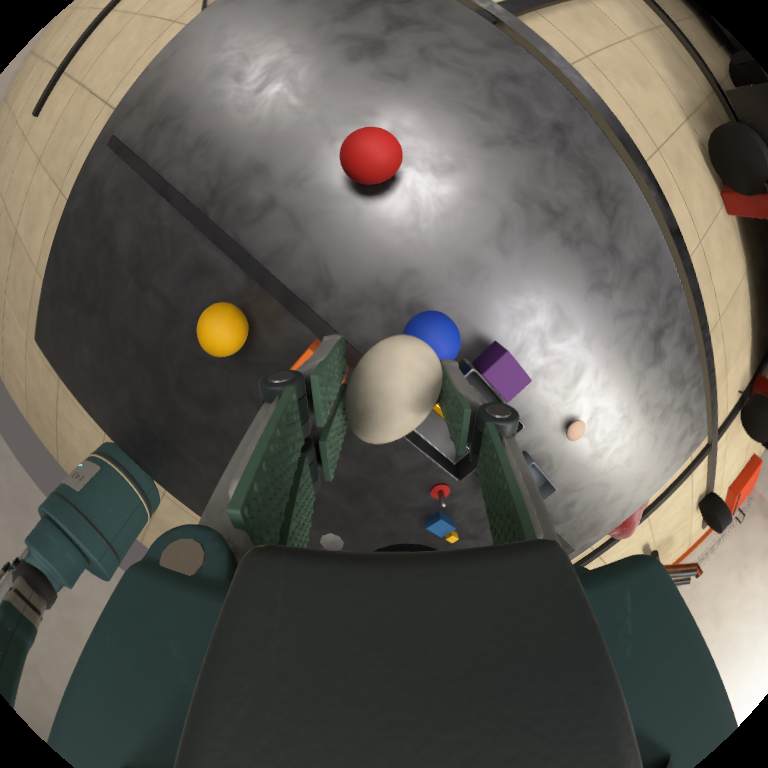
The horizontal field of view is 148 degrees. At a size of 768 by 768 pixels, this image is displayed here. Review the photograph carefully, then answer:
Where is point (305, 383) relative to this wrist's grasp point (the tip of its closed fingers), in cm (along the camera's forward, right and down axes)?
(-4.2, -4.1, -0.6)

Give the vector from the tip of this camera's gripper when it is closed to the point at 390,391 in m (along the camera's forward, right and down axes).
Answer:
(-0.022, -0.001, -0.002)

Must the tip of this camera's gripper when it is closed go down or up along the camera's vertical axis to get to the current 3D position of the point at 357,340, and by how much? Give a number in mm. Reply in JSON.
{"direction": "up", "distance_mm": 58}

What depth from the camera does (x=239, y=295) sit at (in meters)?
0.332

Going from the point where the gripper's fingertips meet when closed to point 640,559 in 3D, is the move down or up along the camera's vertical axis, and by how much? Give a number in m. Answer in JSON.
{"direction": "down", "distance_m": 0.027}

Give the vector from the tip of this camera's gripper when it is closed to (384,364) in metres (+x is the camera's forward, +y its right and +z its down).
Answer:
(-0.017, -0.004, -0.016)

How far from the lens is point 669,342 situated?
1.142ft

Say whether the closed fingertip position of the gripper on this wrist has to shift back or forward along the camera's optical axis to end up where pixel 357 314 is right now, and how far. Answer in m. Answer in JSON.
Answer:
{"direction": "forward", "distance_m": 0.169}

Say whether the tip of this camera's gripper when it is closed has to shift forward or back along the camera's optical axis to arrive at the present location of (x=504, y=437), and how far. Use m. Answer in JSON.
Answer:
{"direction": "back", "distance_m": 0.067}

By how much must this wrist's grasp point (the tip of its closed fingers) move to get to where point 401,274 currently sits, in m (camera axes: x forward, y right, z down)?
(0.150, 0.015, -0.131)

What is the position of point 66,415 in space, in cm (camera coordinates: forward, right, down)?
(134.0, -245.4, 24.3)

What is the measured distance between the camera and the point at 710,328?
1.070m

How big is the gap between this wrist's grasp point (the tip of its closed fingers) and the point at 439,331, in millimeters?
141

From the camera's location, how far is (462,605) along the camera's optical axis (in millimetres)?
18

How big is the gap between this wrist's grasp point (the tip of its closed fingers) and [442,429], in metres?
0.242

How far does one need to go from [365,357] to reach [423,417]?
0.049 meters

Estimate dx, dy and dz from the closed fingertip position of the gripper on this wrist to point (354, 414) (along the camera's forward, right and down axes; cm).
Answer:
(-0.5, -2.2, 1.2)

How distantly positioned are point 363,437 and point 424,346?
65mm

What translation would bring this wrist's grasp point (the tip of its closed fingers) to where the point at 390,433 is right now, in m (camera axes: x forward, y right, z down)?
(-0.011, -0.001, 0.022)

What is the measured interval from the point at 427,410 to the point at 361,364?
0.046 meters
